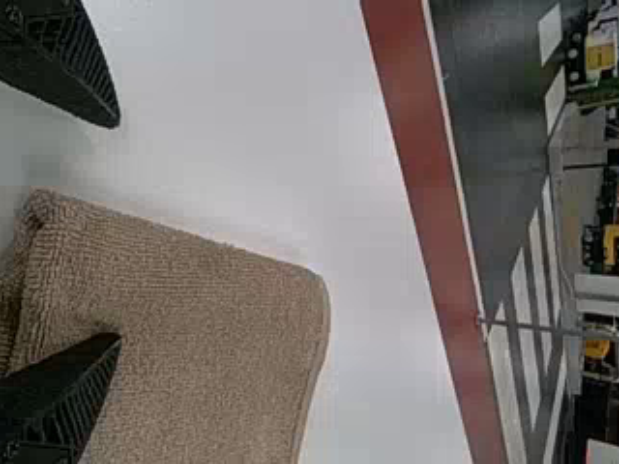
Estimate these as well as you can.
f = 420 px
Estimate the extra distance from the camera to the point at (393, 78) compared with the point at (26, 120). Measure in cm.
210.4 cm
Depth to the towel near (213, 339), please. Measure in cm.
22.7 cm
Check: the point at (517, 354) nearer than 660 cm to camera?
yes
Of the point at (265, 145) and the point at (343, 279), is the latter farther from the camera?
yes
How far does the camera sit from the point at (153, 333) (cm)?
19.9 cm
Tell me the distance between the camera and the point at (60, 227). Measure in cm.
16.5 cm
